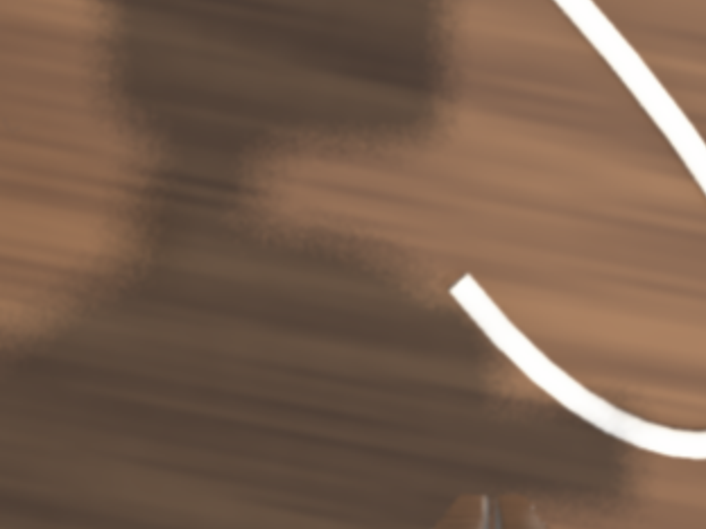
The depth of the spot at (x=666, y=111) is 21.3 centimeters.
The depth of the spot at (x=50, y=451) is 24.5 centimeters.
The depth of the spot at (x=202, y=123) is 22.9 centimeters.
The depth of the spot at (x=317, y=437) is 23.8 centimeters.
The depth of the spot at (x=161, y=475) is 24.4 centimeters.
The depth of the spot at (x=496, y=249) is 22.7 centimeters.
